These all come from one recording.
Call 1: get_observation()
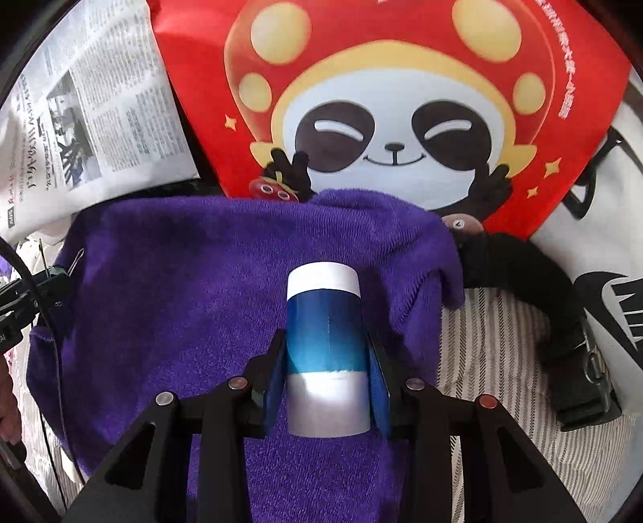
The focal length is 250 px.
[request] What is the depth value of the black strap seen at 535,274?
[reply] Approx. 118mm
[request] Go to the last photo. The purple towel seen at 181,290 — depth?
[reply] Approx. 144mm
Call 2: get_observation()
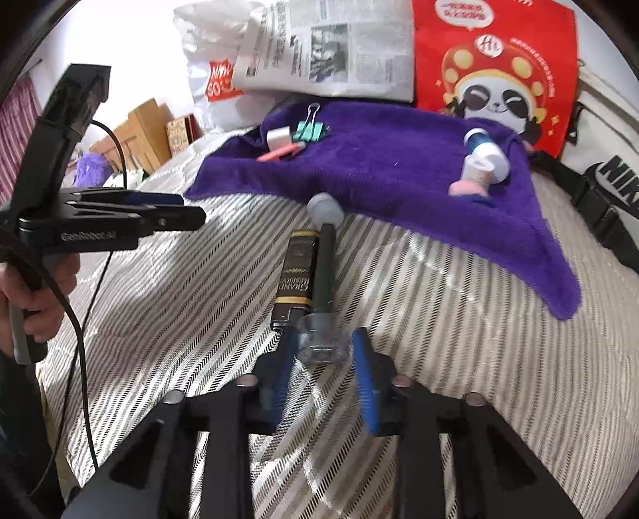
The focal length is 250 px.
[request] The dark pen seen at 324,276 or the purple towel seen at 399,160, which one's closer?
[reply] The dark pen
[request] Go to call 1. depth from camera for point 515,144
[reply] Approx. 78mm
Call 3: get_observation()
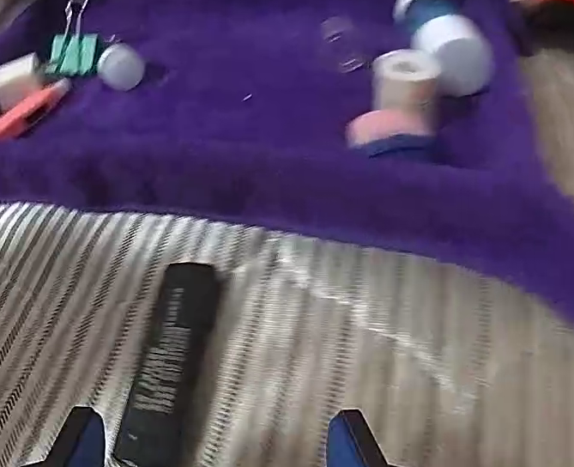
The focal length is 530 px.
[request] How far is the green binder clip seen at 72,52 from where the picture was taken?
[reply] Approx. 319mm
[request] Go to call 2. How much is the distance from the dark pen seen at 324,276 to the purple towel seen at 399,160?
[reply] Approx. 175mm
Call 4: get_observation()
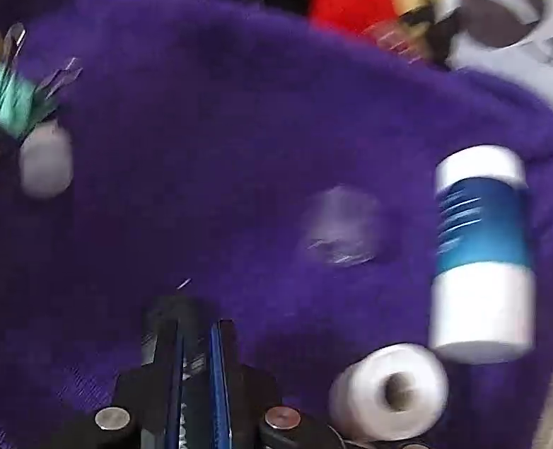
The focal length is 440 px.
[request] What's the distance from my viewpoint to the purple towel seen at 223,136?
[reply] Approx. 191mm
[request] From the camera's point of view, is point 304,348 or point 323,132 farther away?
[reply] Point 323,132
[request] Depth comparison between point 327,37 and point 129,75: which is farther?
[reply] Point 129,75
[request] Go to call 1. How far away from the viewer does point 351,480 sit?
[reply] Approx. 92mm
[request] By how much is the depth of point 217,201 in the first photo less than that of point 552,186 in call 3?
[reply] 30mm
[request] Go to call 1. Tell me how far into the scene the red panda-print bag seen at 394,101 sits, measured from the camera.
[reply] Approx. 80mm
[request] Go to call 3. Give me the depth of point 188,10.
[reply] Approx. 351mm
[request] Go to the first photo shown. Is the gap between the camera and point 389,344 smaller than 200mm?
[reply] Yes
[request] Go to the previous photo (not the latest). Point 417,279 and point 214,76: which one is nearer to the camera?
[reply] Point 417,279
